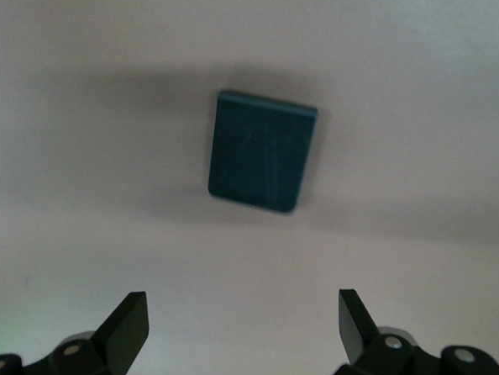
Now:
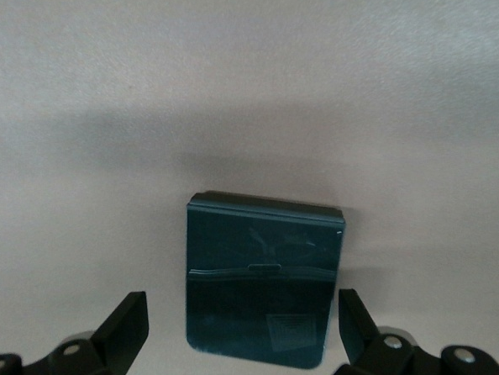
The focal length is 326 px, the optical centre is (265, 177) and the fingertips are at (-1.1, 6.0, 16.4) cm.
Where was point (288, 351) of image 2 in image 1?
[275, 198]
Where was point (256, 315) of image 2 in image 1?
[256, 172]
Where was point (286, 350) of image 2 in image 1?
[274, 197]
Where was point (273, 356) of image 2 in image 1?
[265, 201]
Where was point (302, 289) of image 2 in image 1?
[286, 156]
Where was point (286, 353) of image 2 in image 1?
[273, 199]
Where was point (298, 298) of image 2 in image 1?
[283, 161]
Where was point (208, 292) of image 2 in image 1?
[226, 155]
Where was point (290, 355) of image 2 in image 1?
[275, 202]
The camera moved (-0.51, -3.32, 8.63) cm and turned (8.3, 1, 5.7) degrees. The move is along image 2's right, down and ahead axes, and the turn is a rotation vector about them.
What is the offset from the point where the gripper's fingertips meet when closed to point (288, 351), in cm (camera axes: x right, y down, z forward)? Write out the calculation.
Match in image 1: (275, 198)
Lens distortion: small
Corrected for the turn = (275, 198) rotated by (-8.3, -1, -5.7) degrees = (274, 245)
Disparity in y = 245 - 351 = -106 px
Pixels from centre = 245 - 177 = 68 px
Depth = (focal length * move down - pixels from centre * move ahead) / disparity = (326 * (-3.32) - 68 * 8.63) / (-106) = (-1082.32 - 586.84) / (-106) = -1669.16 / (-106) = 15.7 cm
Right of the camera = (x - centre x) * depth / focal length = (288 - 265) * 15.7 / 326 = 1.1 cm
Down from the camera = (y - centre y) * depth / focal length = (351 - 177) * 15.7 / 326 = 8.4 cm
Offset = (right, down, depth) - fingertips = (1.1, 8.4, 15.7) - (-1.1, 6.0, 16.4) = (2.2, 2.4, -0.7) cm
Between the fingers? no
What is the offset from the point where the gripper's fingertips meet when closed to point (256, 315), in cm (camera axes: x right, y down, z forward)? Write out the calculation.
Match in image 1: (256, 172)
Lens distortion: small
Corrected for the turn = (256, 172) rotated by (-8.3, -1, -5.7) degrees = (252, 221)
Disparity in y = 221 - 315 = -94 px
Pixels from centre = 221 - 177 = 44 px
Depth = (focal length * move down - pixels from centre * move ahead) / disparity = (326 * (-3.32) - 44 * 8.63) / (-94) = (-1082.32 - 379.72) / (-94) = -1462.04 / (-94) = 15.6 cm
Right of the camera = (x - centre x) * depth / focal length = (256 - 265) * 15.6 / 326 = -0.4 cm
Down from the camera = (y - centre y) * depth / focal length = (315 - 177) * 15.6 / 326 = 6.6 cm
Offset = (right, down, depth) - fingertips = (-0.4, 6.6, 15.6) - (-1.1, 6.0, 16.4) = (0.7, 0.6, -0.8) cm
Between the fingers? yes
